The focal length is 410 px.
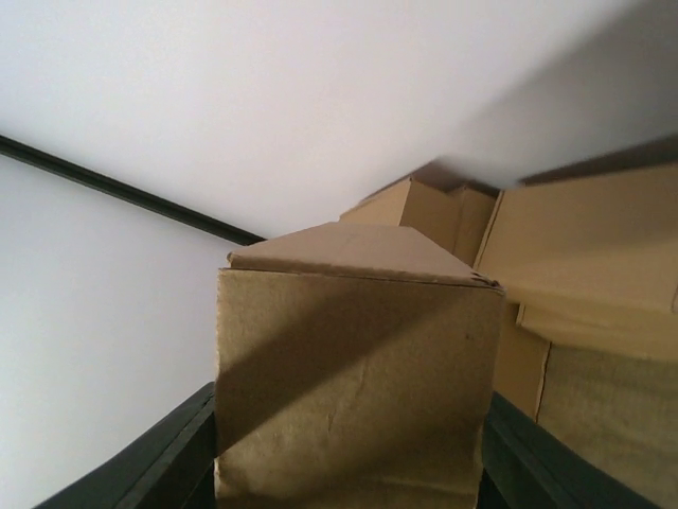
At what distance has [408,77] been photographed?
30.3 centimetres

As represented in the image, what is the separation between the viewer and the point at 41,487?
74.1 cm

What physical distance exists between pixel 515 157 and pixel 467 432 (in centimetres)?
33.6

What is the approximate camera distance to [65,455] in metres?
0.759

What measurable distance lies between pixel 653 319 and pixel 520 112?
165 millimetres

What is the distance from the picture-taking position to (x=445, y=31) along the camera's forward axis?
255 mm

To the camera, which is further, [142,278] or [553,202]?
[142,278]

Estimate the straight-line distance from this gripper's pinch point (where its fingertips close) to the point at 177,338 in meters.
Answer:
0.844

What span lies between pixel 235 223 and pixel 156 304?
0.767ft

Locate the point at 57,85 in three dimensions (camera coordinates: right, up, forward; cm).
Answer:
(-33.3, 20.1, 48.7)

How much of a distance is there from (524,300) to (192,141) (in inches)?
16.85

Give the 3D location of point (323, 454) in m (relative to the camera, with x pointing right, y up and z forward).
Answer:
(-0.003, -0.038, 0.078)

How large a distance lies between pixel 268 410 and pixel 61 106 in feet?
2.062

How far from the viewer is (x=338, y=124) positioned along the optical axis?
39.2 centimetres

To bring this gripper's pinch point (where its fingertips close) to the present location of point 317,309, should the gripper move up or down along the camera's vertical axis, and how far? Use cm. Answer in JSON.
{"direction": "up", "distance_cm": 2.5}

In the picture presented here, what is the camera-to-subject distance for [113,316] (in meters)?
0.816

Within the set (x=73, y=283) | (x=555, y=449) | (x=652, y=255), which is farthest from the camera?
(x=73, y=283)

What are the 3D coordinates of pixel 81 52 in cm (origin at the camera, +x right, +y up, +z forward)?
(-25.1, 19.8, 40.1)

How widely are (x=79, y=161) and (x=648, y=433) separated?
35.76 inches

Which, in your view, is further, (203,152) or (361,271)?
(203,152)

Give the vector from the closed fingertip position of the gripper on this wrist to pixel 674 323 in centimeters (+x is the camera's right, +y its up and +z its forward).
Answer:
(19.1, -0.5, 13.8)

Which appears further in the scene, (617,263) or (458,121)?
(458,121)

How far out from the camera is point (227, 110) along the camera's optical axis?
16.70 inches

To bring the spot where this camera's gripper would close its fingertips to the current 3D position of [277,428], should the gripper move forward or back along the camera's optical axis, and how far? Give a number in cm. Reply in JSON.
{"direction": "back", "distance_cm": 1.7}

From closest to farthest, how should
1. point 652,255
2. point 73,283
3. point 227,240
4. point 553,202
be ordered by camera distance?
point 652,255 < point 553,202 < point 73,283 < point 227,240

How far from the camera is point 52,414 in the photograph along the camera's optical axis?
2.487ft

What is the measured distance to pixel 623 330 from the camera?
288 millimetres
